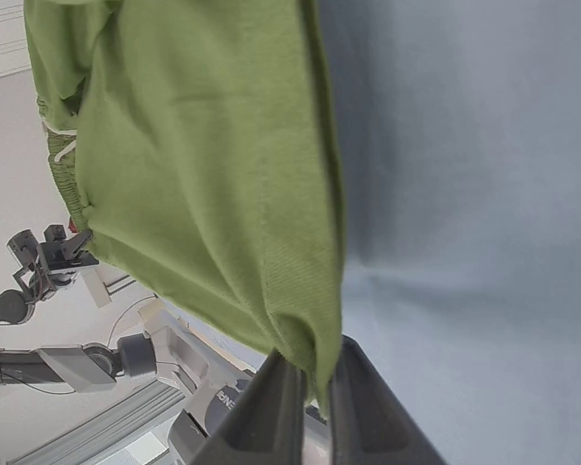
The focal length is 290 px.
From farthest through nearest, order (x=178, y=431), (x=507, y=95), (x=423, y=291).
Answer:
1. (x=178, y=431)
2. (x=423, y=291)
3. (x=507, y=95)

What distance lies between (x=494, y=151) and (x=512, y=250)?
2.6 centimetres

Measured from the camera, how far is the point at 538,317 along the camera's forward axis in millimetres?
62

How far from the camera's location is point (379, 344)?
4.50 inches

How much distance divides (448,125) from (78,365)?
62.1 cm

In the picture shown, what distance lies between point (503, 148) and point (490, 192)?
11 millimetres

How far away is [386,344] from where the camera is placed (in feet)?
0.365

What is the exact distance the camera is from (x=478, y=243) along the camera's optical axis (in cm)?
6.7

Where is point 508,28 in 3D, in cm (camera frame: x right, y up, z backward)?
(4.3, 3.9, -3.8)

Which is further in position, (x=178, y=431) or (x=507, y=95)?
(x=178, y=431)

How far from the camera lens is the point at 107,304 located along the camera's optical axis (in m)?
2.994

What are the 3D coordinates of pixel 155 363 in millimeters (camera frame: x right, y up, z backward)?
(-256, -253, -507)

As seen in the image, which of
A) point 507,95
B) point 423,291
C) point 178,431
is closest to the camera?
point 507,95

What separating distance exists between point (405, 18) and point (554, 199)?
0.053m

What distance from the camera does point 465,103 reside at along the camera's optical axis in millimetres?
53

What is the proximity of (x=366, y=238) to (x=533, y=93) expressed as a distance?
0.212 ft

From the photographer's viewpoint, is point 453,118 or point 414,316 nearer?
point 453,118

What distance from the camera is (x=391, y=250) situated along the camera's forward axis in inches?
3.51

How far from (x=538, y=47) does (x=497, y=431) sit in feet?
0.430

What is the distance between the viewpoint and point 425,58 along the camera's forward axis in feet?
0.180

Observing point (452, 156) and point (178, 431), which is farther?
point (178, 431)

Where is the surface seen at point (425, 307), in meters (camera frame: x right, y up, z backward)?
(0.044, -0.025, -0.089)

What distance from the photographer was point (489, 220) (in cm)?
6.1
